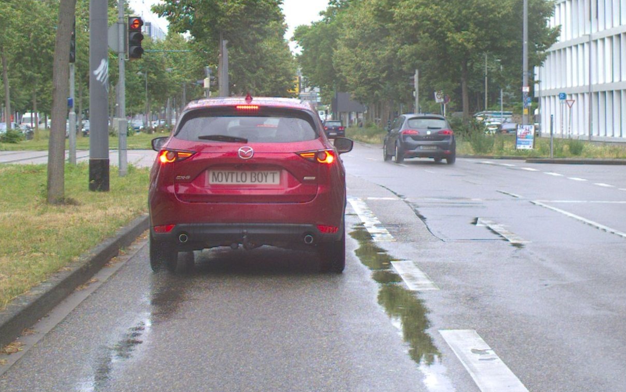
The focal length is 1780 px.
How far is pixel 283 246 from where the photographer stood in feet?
53.3

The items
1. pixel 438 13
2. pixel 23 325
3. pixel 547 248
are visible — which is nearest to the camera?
pixel 23 325

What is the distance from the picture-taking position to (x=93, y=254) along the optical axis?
1651 centimetres

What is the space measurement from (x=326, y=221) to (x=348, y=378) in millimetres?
5823

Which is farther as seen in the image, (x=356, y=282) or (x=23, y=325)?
(x=356, y=282)

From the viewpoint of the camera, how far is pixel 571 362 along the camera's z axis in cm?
1079

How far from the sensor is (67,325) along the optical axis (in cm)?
1256

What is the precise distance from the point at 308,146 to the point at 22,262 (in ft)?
9.00

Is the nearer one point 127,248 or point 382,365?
point 382,365

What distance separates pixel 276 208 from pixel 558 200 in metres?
15.8

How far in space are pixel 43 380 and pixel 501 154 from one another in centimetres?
5513

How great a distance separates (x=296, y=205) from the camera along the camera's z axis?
15.8m

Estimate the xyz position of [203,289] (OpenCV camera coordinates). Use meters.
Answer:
(-0.93, 0.78, 15.07)

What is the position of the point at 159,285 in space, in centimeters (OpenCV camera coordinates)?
(-137, 79, 1589)

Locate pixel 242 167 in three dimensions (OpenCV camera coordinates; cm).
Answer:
(-62, -25, 1579)

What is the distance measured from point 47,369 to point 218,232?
537 centimetres

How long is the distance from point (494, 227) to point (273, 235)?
849cm

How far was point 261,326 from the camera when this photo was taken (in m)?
12.6

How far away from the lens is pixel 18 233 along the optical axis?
19.6m

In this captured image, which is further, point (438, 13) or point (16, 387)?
point (438, 13)

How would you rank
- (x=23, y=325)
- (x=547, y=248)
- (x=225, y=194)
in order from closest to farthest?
(x=23, y=325) → (x=225, y=194) → (x=547, y=248)

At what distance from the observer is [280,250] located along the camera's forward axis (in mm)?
16009

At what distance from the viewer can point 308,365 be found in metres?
10.7
